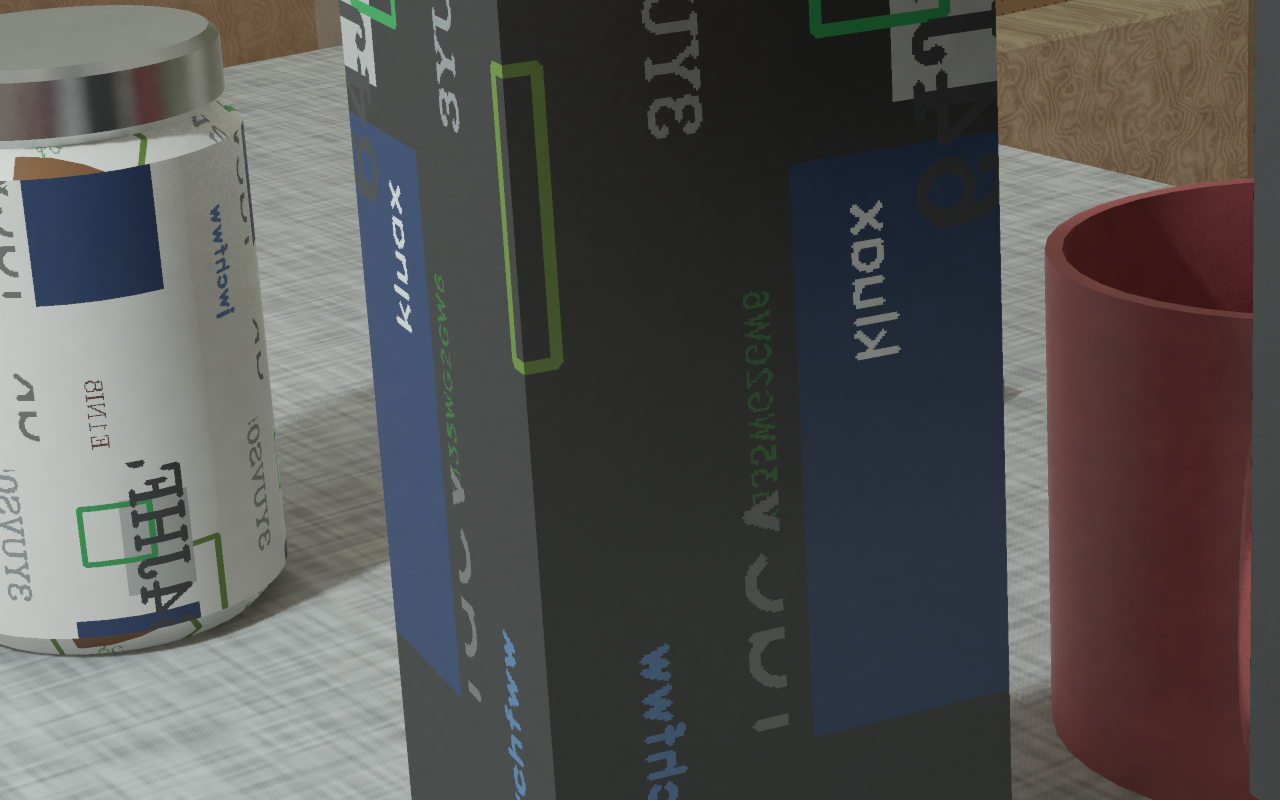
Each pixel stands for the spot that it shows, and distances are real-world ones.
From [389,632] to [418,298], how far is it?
0.181 m

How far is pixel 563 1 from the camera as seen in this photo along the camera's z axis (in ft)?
1.248

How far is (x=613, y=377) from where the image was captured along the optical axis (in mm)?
398

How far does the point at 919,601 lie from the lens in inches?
16.82

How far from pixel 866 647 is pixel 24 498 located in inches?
8.62

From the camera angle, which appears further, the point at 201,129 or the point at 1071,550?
the point at 201,129

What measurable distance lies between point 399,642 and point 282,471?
228 millimetres

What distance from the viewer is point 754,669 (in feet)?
1.376

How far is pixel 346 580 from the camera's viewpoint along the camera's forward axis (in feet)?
2.060

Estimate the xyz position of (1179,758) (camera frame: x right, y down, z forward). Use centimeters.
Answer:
(9.1, 6.1, 50.3)

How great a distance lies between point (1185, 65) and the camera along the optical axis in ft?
7.692

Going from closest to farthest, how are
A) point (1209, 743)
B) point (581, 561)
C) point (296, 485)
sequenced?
point (581, 561)
point (1209, 743)
point (296, 485)

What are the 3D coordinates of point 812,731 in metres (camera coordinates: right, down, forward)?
(0.025, 0.047, 0.426)

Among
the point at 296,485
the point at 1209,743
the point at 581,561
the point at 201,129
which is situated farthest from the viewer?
the point at 296,485

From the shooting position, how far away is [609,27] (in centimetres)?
38.4

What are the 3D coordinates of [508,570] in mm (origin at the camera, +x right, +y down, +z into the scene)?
(-18, 24, 414)

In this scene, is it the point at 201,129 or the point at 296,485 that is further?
the point at 296,485

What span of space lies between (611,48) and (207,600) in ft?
0.799

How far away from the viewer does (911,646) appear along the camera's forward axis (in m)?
0.429

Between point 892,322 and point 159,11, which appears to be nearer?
point 892,322

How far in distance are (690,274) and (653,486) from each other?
0.030 m

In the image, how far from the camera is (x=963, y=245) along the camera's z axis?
41.4cm

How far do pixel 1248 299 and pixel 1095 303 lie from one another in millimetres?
76
